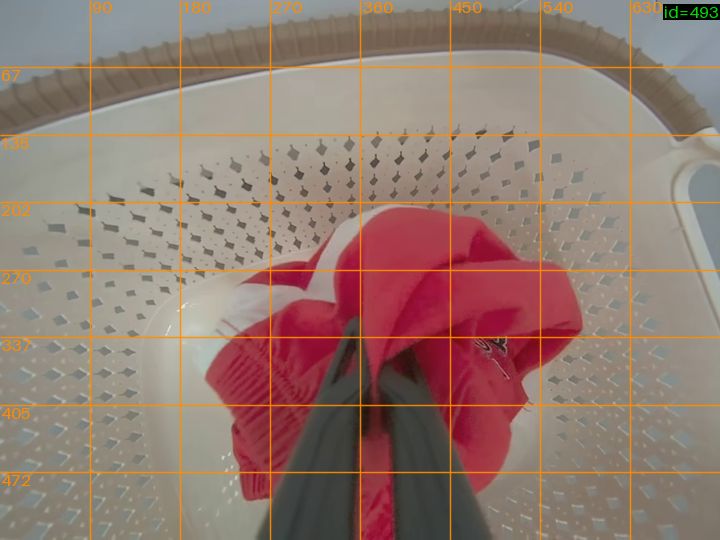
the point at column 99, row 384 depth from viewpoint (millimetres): 196
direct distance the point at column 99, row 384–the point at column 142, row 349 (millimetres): 37
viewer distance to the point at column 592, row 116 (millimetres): 154
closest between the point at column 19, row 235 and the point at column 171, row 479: point at column 19, row 235
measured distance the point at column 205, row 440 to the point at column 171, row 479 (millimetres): 27
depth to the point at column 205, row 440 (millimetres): 232
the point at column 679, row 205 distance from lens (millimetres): 137
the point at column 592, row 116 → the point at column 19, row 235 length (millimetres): 249
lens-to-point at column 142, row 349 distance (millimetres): 232
